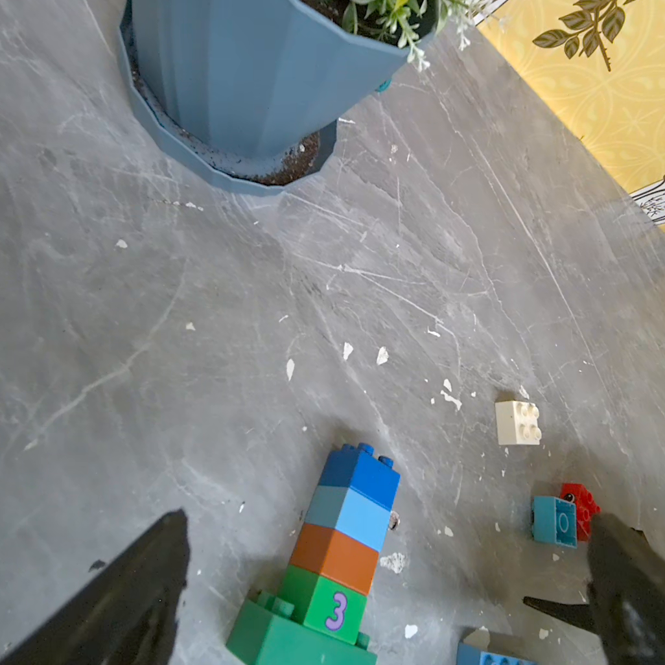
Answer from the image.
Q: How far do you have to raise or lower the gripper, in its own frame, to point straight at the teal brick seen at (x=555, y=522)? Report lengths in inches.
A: The up/down offset of the teal brick seen at (x=555, y=522) from the tool axis, in the gripper's own frame, is 8.6 inches down.
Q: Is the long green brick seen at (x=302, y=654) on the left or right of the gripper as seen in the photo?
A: The answer is left.
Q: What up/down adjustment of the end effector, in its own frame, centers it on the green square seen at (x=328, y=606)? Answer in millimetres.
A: The TCP, moving up or down in the end effector's frame to center on the green square seen at (x=328, y=606), needs to go 125 millimetres down.
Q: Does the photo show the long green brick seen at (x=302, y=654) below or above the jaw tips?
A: The long green brick seen at (x=302, y=654) appears below the jaw tips in the photo.
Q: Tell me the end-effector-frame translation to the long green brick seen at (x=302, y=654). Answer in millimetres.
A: In the gripper's frame, the offset from the fingertips to the long green brick seen at (x=302, y=654) is 35 millimetres left, 129 millimetres down and 39 millimetres forward.
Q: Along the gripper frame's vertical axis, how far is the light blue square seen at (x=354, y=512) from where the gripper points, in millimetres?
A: The gripper's vertical error to the light blue square seen at (x=354, y=512), expressed in its own frame, is 108 millimetres down.
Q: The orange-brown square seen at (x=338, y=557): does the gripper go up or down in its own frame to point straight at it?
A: To aim directly at the orange-brown square seen at (x=338, y=557), the end effector must shift, in its own frame, down.
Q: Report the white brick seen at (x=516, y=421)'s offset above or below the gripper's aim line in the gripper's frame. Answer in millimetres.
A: In the tool frame, the vertical correction needed to align with the white brick seen at (x=516, y=421) is 157 millimetres down.
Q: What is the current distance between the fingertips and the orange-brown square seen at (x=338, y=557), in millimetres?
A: Looks like 137 millimetres.
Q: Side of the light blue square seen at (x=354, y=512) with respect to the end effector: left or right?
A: For the light blue square seen at (x=354, y=512), it's left.
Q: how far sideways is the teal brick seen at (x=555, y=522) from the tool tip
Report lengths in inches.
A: Estimate: 5.4 inches right.
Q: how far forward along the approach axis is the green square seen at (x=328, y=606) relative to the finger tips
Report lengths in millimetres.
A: 56 millimetres along the approach axis.
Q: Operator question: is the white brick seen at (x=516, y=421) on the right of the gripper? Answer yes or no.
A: yes
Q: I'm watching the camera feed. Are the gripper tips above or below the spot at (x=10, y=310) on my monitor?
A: In the image, the gripper tips are below the spot at (x=10, y=310).
